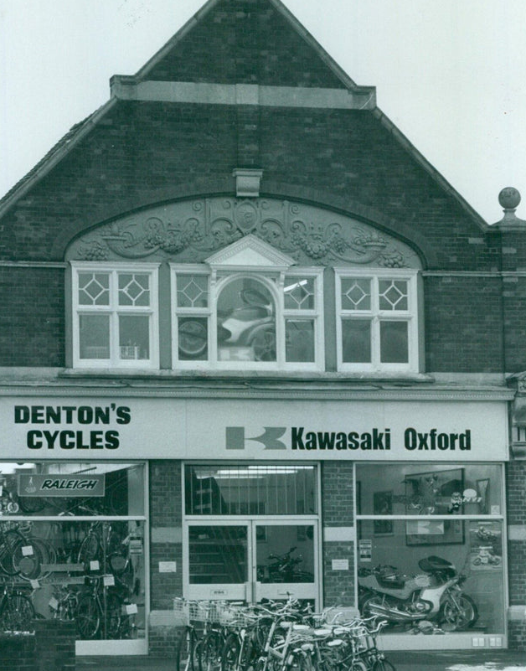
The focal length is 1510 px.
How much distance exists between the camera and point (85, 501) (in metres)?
24.8

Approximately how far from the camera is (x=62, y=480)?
24.8 metres

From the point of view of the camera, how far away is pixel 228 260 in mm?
25674

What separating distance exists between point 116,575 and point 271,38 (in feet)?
31.4

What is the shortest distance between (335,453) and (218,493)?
2.12 metres

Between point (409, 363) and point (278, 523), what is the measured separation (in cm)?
364

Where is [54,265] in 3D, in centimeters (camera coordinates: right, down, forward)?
(-345, -115, 2499)

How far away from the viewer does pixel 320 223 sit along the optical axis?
26322mm

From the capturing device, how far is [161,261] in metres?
25.5

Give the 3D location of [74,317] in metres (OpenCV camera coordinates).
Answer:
(-3.12, -0.29, 25.07)

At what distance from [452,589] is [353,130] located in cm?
816

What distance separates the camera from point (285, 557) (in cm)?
2546

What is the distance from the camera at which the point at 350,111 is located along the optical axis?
87.4 feet

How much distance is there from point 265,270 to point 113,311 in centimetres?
273

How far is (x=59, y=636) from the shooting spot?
18026 mm

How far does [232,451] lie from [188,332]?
84.2 inches

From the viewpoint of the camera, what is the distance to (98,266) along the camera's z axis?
2522 cm

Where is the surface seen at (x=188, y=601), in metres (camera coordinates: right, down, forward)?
(-1.10, 3.94, 22.51)
